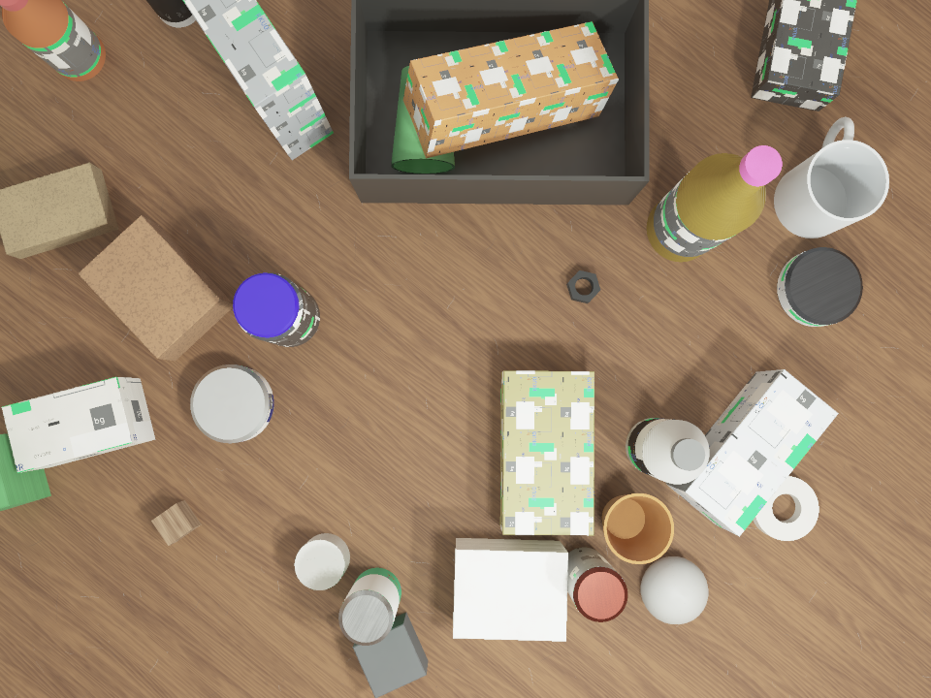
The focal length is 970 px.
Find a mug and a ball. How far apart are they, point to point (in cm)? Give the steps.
Mug: pixel (834, 185), depth ≈ 109.1 cm
Ball: pixel (674, 590), depth ≈ 100.2 cm
Gap across the image ≈ 47.6 cm
Depth gap = 109.1 - 100.2 = 8.9 cm
Distance = √(gap across the image² + depth gap²) = √(47.6² + 8.9²) = 48.4 cm
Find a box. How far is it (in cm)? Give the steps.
Position in the image: (755, 448)
Edges: (700, 512), (803, 385)
Apparent size = √((803 - 700)² + (512 - 385)²) = 164 px
Real size ≈ 16.6 cm
Depth = focal length · real size / apparent size = 970 · 16.6 / 164 = 98.2 cm
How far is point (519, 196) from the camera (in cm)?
105.0
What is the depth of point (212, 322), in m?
1.070
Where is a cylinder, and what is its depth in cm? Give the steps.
Position in the image: (322, 561)
Edges: (304, 585), (339, 538)
Apparent size = √((339 - 304)² + (585 - 538)²) = 59 px
Real size ≈ 5.9 cm
Depth = focal length · real size / apparent size = 970 · 5.9 / 59 = 97.0 cm
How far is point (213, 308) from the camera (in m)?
1.028
